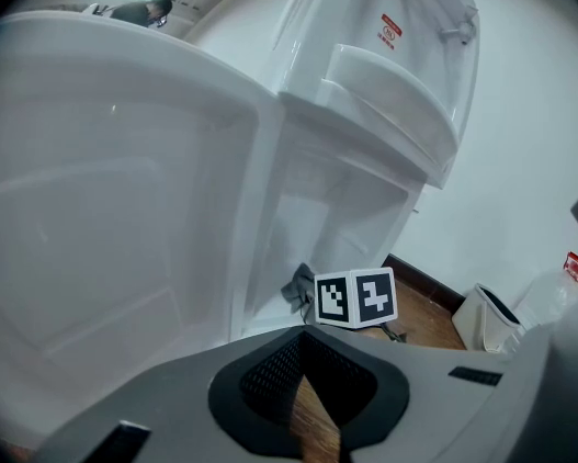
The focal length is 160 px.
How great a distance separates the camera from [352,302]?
153mm

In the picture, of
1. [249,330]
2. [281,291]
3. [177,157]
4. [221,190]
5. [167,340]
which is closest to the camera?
[177,157]

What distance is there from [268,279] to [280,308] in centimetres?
7.9

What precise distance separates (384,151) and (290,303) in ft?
1.087

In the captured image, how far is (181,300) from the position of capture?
156 mm

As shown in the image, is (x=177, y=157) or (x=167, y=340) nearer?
(x=177, y=157)

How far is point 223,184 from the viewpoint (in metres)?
0.127

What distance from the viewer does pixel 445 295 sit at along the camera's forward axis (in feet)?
1.816

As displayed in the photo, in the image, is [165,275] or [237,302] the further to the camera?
[237,302]

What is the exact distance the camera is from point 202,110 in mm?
92

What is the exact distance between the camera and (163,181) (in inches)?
4.05

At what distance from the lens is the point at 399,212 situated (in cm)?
26.2

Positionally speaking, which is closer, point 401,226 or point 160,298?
point 160,298

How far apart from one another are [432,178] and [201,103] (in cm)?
28.3

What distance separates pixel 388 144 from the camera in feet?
0.451

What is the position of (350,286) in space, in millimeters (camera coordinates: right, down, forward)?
(63, 58, 158)

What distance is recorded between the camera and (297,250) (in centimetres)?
44.4

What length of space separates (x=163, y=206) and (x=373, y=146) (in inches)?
8.27

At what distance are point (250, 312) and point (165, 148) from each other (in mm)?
256

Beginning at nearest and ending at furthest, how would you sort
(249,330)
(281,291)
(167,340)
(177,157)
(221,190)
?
(177,157) < (221,190) < (167,340) < (249,330) < (281,291)

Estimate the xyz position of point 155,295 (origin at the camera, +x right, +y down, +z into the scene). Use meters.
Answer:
(-0.129, 0.059, 0.130)

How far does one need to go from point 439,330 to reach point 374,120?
806mm

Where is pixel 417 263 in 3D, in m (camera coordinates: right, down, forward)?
(0.607, 0.149, 0.643)
